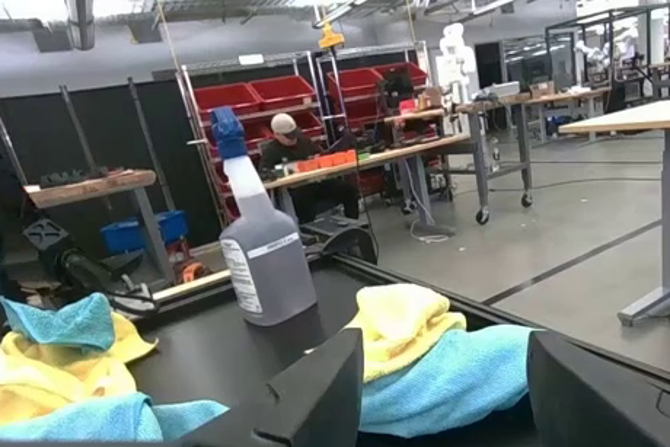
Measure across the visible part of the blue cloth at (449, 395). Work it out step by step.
Physical span ≈ 6.0 cm
Edge pixels: (437, 344), (457, 425)
Apparent span = √((457 - 437)² + (425 - 344)²) = 83 px
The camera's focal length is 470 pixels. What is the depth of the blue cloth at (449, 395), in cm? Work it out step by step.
Depth = focal length × physical span / apparent span = 470 × 6.0 / 83 = 34.0 cm
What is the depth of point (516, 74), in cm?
554.4
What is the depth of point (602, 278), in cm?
263.8
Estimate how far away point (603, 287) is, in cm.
253.9
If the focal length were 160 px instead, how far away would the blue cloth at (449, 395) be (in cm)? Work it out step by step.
Depth = focal length × physical span / apparent span = 160 × 6.0 / 83 = 11.6 cm
